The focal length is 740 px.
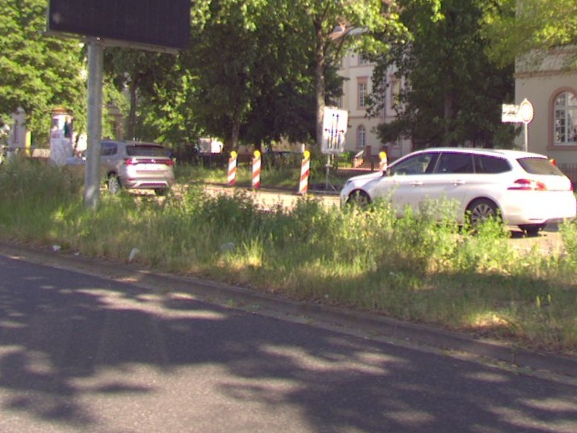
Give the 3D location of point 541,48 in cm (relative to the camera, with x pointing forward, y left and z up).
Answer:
(2337, -837, 535)

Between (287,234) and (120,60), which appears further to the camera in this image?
(120,60)

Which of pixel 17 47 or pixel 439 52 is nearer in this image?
pixel 439 52

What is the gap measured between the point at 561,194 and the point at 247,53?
21.8 meters

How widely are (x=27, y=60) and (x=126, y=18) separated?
4123cm

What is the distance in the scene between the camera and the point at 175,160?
820 inches

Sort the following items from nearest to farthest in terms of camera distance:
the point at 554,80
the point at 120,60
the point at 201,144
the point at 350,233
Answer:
the point at 350,233 → the point at 554,80 → the point at 120,60 → the point at 201,144

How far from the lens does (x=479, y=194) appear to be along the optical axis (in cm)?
1197

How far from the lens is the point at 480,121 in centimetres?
3183

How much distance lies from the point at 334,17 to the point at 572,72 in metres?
9.78

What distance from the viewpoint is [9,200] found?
12.2 m

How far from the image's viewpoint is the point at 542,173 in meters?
11.4

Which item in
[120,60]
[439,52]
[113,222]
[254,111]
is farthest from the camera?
[254,111]

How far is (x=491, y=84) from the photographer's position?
33517 millimetres

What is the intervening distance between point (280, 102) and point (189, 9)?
28.4m

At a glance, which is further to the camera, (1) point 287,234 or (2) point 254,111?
(2) point 254,111

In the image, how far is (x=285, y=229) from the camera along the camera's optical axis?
28.2ft

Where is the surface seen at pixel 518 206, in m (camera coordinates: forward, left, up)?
(11.46, -3.63, 0.15)

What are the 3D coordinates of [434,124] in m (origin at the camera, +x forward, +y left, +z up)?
(36.68, -7.42, 4.51)

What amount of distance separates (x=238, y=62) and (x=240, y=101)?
256cm

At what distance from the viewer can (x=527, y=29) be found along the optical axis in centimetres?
2137

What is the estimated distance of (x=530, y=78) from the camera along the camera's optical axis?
96.1 ft

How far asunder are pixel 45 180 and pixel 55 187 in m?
0.28
